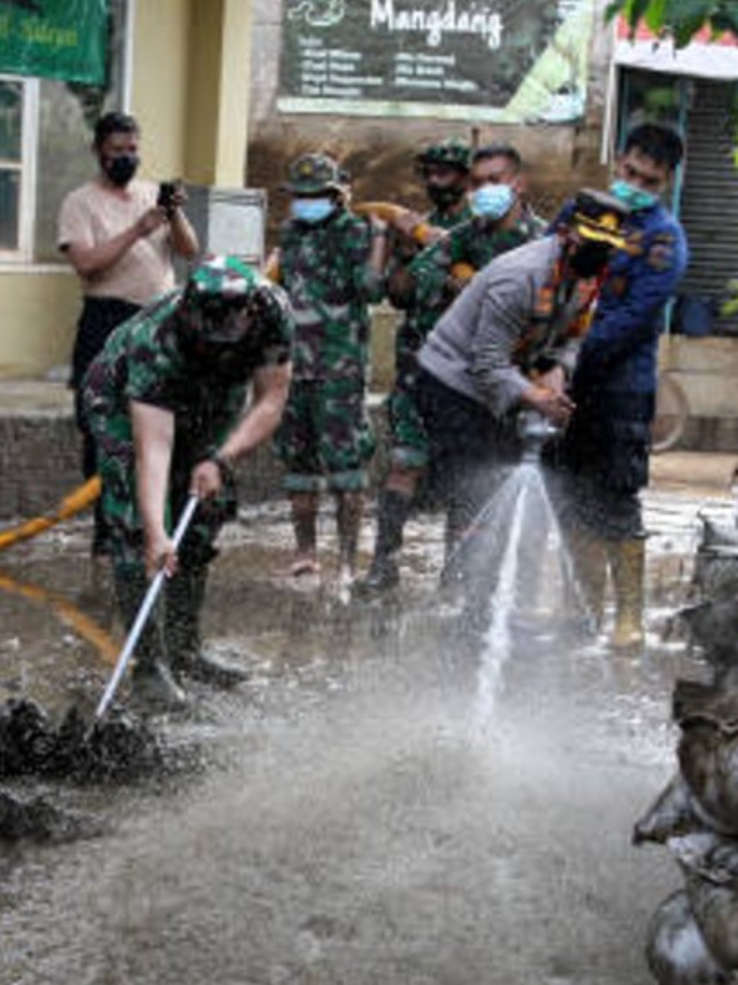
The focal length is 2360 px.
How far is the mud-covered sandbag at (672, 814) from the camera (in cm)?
428.5
